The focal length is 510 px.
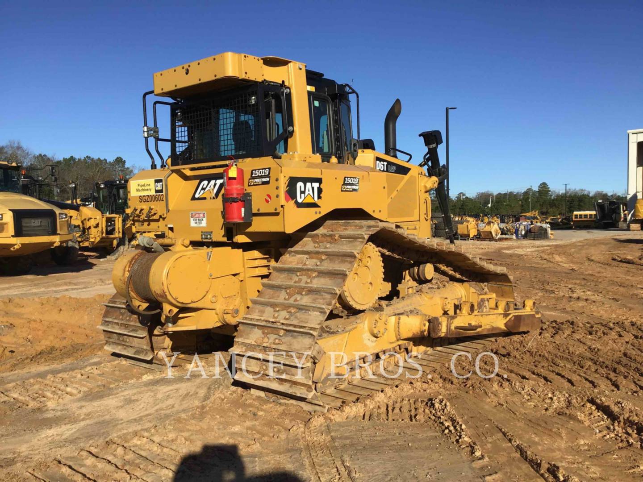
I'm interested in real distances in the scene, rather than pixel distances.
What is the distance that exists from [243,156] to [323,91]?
120 cm

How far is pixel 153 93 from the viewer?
5809 millimetres

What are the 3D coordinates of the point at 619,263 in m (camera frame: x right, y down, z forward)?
(9.72, 0.72, 16.67)

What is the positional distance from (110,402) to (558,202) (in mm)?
69430

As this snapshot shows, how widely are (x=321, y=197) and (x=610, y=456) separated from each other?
3096 millimetres

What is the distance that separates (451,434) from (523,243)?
23.1 metres

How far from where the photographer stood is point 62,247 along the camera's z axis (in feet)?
54.2

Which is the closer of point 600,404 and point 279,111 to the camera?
point 600,404

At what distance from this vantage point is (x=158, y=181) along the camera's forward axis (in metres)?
5.66

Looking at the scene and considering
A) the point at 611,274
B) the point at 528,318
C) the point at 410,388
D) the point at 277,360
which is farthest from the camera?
the point at 611,274

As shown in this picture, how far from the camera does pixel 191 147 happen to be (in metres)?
6.02

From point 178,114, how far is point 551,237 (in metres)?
27.8

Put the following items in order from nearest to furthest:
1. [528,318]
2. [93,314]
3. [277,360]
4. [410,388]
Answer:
[277,360]
[410,388]
[528,318]
[93,314]

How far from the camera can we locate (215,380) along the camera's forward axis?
5.12 metres

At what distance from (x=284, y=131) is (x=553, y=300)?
720 centimetres

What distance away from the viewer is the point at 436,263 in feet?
20.8

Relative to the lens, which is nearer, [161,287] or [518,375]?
[161,287]

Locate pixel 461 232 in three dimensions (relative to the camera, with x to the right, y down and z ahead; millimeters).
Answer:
(7948, -468, 28875)

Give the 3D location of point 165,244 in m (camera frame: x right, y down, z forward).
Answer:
(-1.65, 0.04, 5.38)

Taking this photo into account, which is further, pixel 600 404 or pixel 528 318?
pixel 528 318

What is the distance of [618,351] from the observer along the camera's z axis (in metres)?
6.11

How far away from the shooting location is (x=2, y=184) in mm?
15234

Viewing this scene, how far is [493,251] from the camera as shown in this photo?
2138cm
